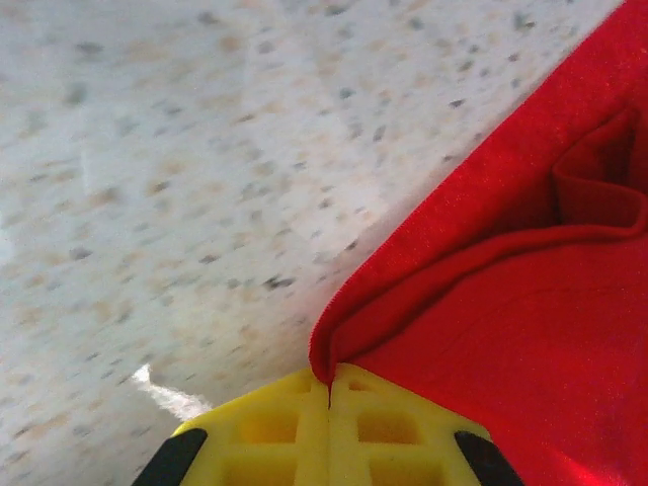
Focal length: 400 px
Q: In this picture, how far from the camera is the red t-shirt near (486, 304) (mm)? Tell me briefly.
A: Around 103 mm.
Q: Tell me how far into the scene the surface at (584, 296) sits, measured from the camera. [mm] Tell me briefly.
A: Depth: 109 mm.
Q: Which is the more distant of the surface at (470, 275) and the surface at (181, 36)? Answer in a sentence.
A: That's the surface at (470, 275).
